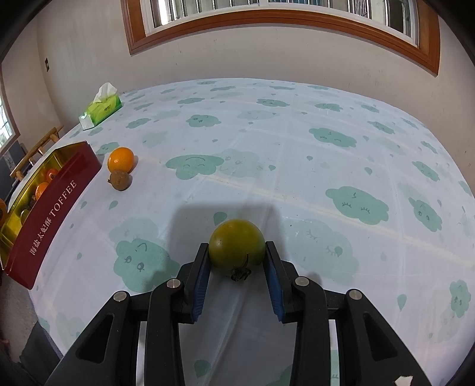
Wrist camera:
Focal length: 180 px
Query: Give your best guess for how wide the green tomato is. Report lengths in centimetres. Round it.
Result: 3 centimetres.
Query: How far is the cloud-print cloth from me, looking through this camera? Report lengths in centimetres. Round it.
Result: 20 centimetres.
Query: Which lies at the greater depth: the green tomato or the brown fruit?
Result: The brown fruit.
